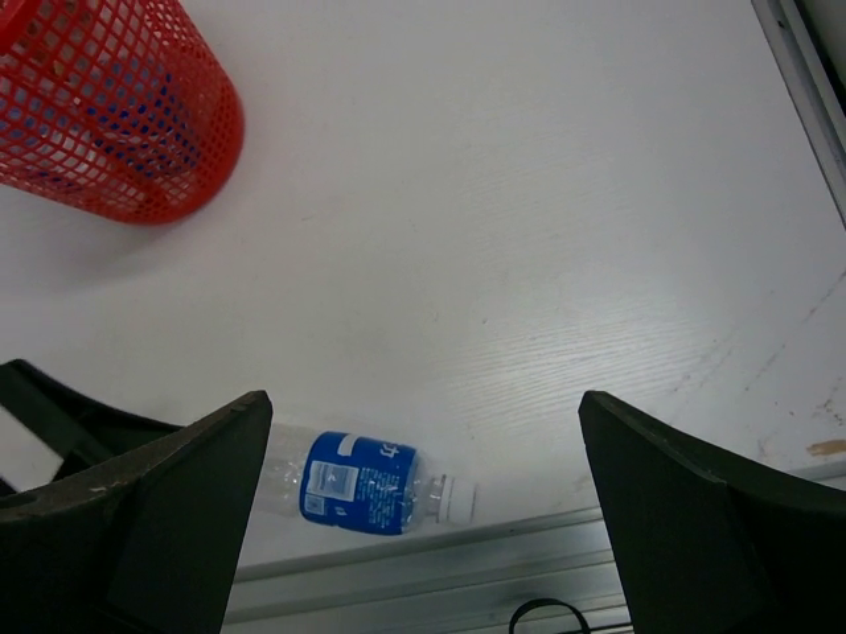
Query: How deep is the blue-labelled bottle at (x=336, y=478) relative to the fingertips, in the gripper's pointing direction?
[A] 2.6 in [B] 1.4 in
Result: A
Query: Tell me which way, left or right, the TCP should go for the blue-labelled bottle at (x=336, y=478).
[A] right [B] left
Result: B
